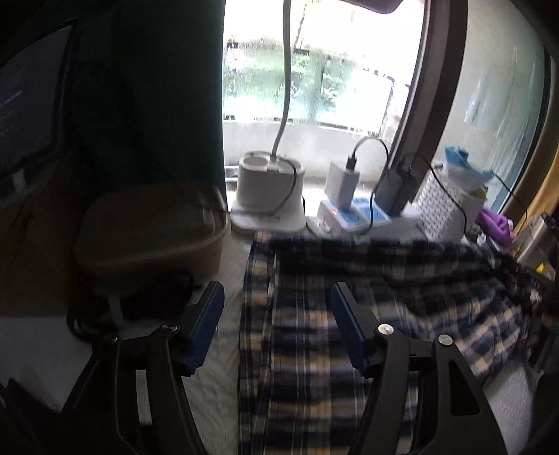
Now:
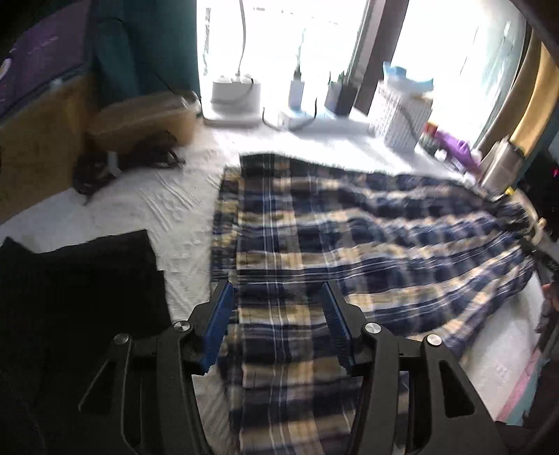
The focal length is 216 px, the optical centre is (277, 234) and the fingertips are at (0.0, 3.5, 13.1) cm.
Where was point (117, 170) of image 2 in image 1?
[121, 318]
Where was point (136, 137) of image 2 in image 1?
[146, 277]
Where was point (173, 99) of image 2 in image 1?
[191, 213]
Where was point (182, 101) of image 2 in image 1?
[203, 216]
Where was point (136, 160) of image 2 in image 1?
[146, 308]
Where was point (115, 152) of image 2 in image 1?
[118, 296]
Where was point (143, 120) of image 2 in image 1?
[155, 256]
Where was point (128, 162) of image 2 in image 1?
[135, 310]
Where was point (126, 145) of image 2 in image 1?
[131, 283]
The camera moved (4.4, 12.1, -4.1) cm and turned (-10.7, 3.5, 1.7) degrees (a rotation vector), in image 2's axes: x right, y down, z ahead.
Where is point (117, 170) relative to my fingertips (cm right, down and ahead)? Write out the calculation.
In image 1: (121, 318)
Lens distortion: too large to triangulate
Depth by eye ≈ 18.4 cm
Right of the camera ≈ -17.8 cm
Down from the camera ≈ -7.2 cm
From the fingertips = (right, down, depth) − fingertips = (-17.8, -7.2, 18.4) − (0.0, 3.5, 13.1) = (-17.8, -10.7, 5.3) cm
Between the fingers? no
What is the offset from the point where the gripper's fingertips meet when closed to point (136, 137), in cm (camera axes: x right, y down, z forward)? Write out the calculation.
In image 1: (146, 277)
Lens distortion: too large to triangulate
Depth by eye ≈ 19.1 cm
Right of the camera ≈ -16.2 cm
Down from the camera ≈ -11.2 cm
From the fingertips = (right, down, depth) − fingertips = (-16.2, -11.2, 19.1) − (0.0, 3.5, 13.1) = (-16.2, -14.7, 6.0) cm
Between the fingers? no
